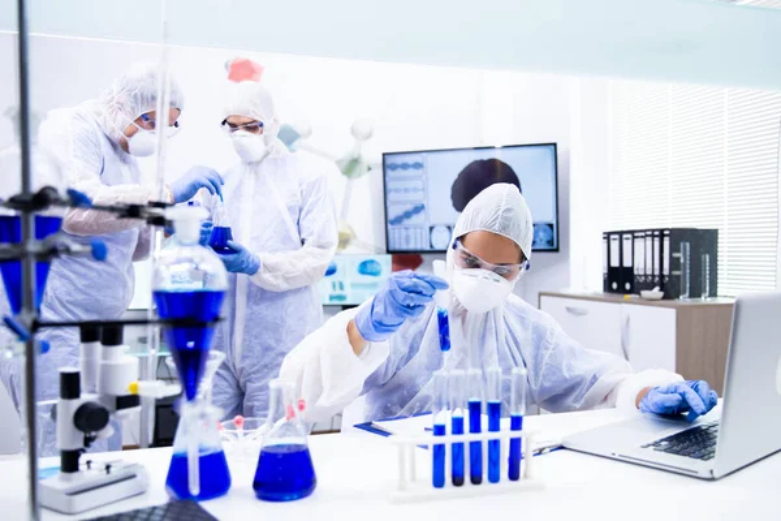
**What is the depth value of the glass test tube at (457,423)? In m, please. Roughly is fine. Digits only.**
1.6

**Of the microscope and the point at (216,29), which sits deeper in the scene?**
point at (216,29)

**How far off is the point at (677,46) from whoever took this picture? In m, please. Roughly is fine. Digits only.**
2.3

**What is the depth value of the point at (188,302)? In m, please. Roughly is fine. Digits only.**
1.5

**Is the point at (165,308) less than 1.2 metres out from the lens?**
no

